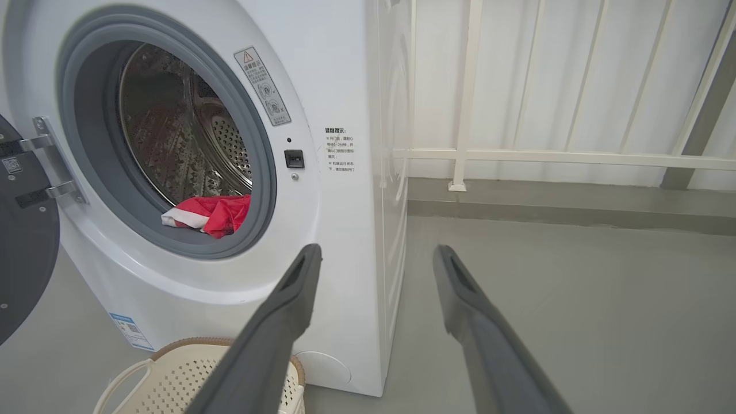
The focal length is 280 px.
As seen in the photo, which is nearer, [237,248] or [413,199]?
[237,248]

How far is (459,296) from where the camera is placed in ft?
0.270

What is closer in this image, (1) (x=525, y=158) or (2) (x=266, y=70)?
(2) (x=266, y=70)

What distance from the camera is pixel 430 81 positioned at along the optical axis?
1.131 meters

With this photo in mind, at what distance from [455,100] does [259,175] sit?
103.4cm

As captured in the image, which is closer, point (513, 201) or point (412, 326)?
point (412, 326)

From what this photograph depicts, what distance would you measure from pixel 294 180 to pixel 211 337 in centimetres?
38.6

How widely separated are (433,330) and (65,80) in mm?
783

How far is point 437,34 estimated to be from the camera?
105.0 centimetres

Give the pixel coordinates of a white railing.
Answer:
(546, 155)

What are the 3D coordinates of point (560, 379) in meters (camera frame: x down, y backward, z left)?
(0.302, -0.550, -0.388)

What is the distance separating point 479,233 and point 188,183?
0.942m

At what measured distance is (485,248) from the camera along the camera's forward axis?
97.3 centimetres

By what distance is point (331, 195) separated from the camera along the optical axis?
32.9cm

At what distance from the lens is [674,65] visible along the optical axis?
985 mm

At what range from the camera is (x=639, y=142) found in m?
1.124

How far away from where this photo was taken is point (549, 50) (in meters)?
1.027

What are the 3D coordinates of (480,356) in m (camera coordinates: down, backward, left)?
(0.031, -0.068, -0.028)
